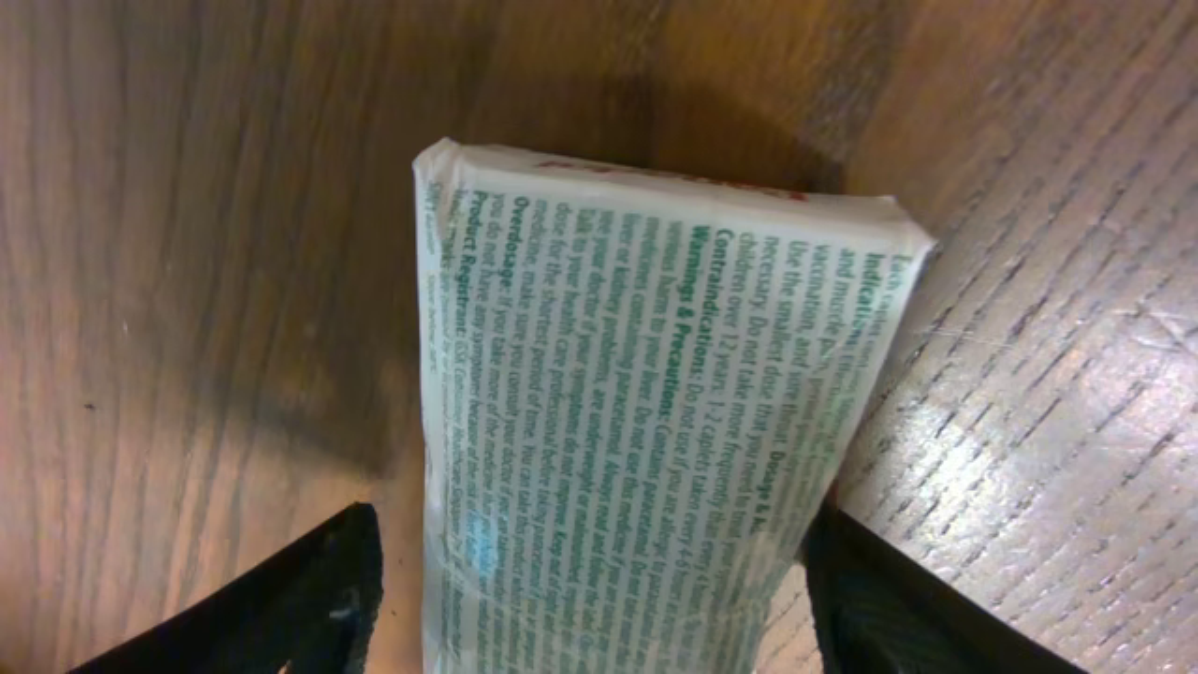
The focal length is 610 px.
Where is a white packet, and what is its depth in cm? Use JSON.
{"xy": [663, 309], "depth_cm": 7.0}
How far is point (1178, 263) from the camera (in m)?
0.07
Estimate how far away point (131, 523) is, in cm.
12.8
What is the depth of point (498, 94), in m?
0.08
